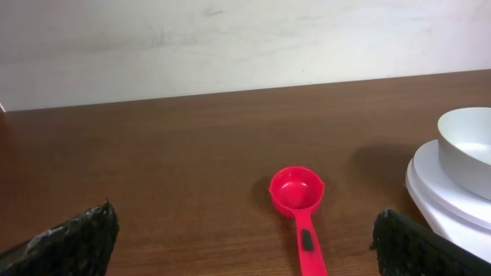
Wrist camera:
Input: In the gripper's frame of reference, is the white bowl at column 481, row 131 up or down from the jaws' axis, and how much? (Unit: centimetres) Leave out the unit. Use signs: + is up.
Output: -7.1
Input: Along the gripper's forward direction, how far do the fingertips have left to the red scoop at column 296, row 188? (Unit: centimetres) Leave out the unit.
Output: 18.6
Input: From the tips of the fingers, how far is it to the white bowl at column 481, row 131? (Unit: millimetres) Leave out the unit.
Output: 341
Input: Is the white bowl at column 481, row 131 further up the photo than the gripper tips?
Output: yes
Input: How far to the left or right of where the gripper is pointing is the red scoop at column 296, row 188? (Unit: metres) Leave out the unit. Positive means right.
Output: 0.053
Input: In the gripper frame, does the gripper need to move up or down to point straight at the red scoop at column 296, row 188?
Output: down
